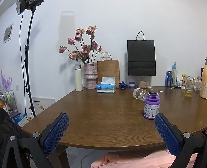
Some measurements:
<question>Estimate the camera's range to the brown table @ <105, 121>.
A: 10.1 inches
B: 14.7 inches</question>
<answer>B</answer>
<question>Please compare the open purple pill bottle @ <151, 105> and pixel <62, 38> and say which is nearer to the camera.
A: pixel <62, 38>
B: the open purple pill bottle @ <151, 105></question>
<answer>B</answer>
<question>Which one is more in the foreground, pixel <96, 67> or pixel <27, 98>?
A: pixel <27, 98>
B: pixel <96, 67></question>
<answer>B</answer>
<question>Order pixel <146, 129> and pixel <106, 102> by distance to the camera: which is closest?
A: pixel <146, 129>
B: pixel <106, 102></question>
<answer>A</answer>
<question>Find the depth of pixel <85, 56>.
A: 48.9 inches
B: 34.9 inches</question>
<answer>B</answer>
